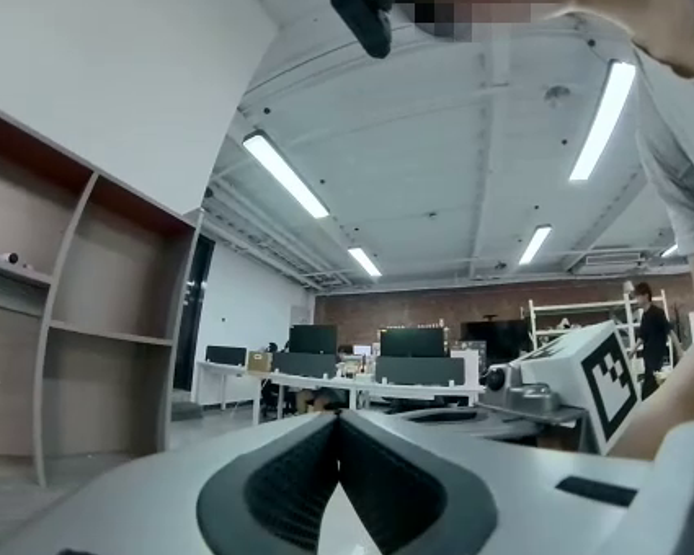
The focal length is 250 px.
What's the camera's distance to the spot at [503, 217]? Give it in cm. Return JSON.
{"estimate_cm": 319.6}
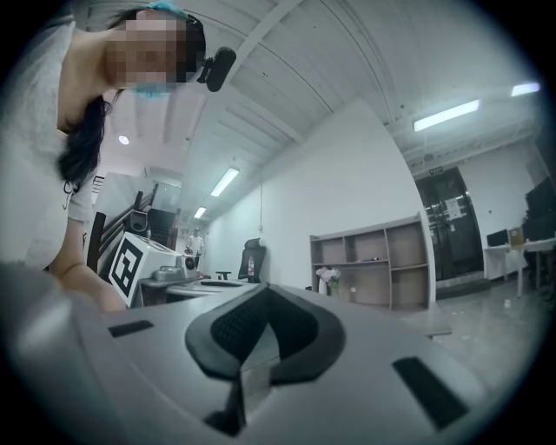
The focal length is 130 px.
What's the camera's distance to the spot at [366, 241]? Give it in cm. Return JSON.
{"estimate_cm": 93.6}
